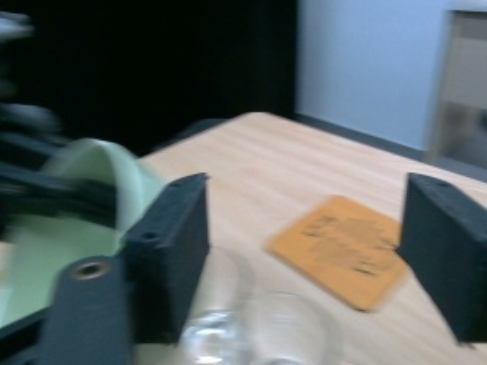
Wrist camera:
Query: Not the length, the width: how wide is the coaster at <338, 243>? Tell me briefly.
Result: 13.5 cm
